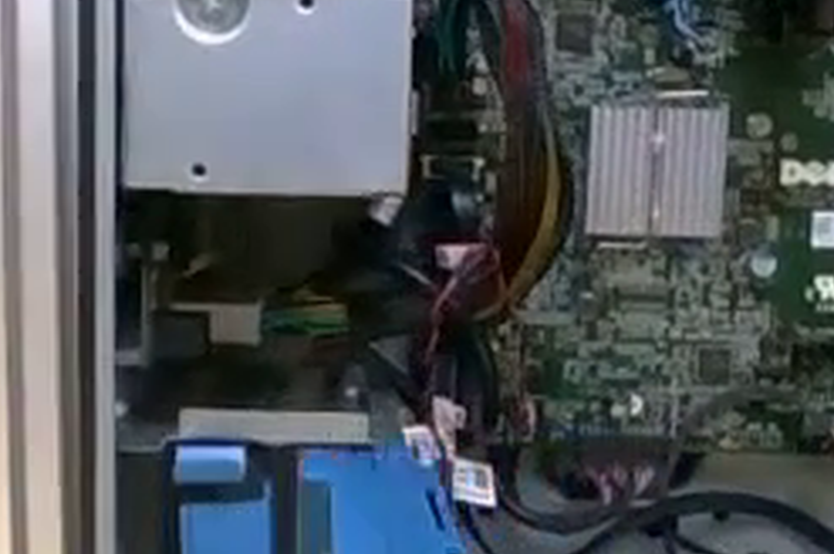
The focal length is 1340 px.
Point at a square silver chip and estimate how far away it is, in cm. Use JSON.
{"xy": [660, 150], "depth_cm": 43.6}
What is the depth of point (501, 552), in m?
0.476
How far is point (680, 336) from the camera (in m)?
0.453
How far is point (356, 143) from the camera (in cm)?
29.9
